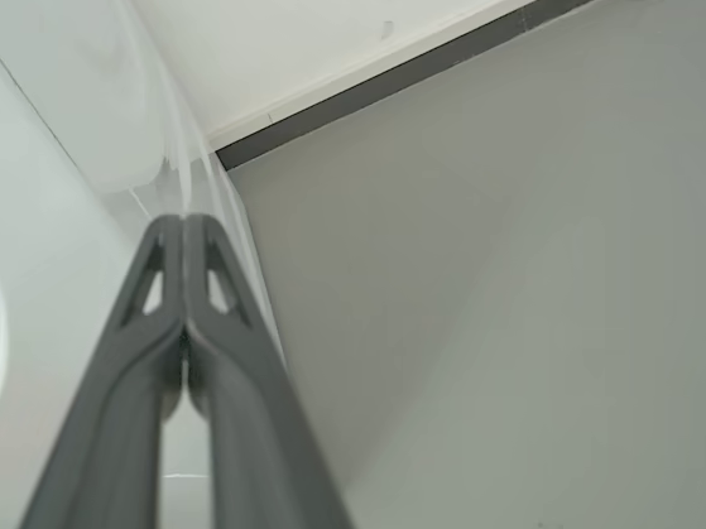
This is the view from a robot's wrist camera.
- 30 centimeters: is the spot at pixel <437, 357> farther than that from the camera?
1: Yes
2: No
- 1: Yes
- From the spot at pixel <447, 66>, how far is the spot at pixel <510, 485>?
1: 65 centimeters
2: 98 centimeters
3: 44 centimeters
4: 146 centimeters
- 1: 65 centimeters
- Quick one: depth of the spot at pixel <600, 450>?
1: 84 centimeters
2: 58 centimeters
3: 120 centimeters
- 2: 58 centimeters
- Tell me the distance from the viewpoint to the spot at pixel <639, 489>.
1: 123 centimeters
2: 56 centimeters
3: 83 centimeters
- 2: 56 centimeters
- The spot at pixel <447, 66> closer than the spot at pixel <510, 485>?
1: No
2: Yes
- 1: No
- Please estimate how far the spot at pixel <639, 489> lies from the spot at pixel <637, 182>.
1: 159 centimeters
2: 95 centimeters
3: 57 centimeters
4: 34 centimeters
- 4: 34 centimeters
